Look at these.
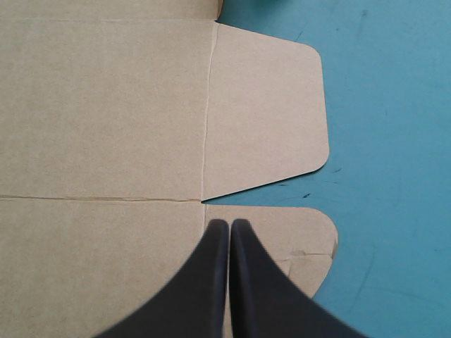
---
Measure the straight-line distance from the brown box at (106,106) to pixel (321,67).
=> 19 cm
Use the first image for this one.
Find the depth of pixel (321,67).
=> 31 cm
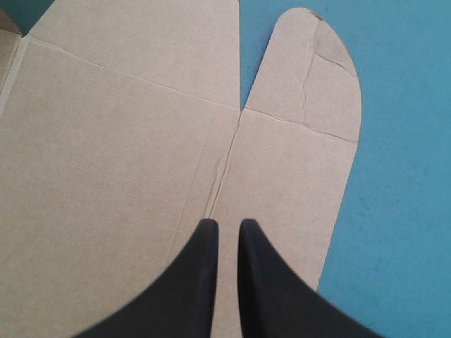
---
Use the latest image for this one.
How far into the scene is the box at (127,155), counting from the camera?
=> 28 cm
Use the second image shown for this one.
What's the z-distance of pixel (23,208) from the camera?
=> 27 cm
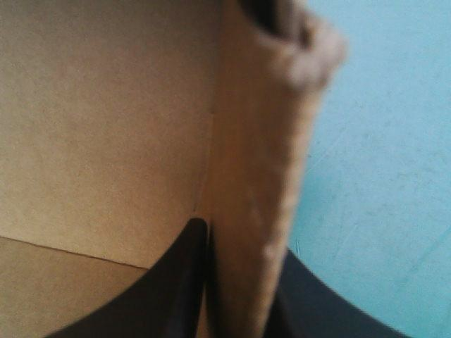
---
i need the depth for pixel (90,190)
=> 22 cm
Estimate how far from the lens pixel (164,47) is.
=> 21 cm
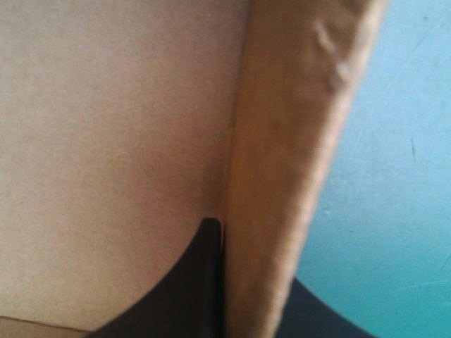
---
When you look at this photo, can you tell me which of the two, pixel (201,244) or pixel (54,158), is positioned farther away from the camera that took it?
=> pixel (54,158)
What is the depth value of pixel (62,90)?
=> 14 cm
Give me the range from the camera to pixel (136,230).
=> 16 cm
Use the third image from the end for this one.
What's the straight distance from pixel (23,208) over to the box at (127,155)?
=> 9 cm
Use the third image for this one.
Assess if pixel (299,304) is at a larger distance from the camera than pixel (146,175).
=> no
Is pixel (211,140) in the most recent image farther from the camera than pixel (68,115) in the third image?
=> no
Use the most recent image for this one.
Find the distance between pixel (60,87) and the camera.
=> 14 cm
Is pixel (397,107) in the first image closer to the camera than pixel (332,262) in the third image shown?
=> no
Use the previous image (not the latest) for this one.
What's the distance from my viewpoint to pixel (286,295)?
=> 8 cm
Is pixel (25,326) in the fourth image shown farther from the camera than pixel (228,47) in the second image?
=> no
